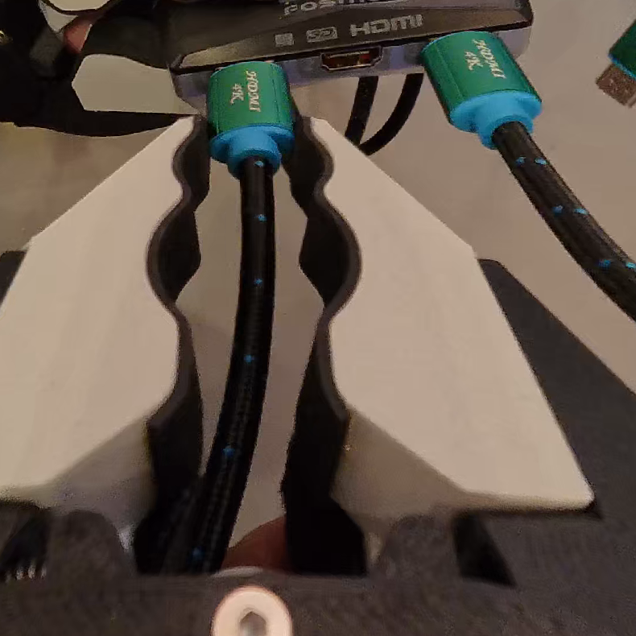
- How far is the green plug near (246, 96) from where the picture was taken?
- 13.5 cm
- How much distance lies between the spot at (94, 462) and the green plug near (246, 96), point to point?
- 9.2 cm
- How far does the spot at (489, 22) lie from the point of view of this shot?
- 14.4 cm
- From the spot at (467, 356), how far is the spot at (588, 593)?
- 2.7 cm
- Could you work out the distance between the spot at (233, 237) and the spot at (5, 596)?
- 33.1 cm
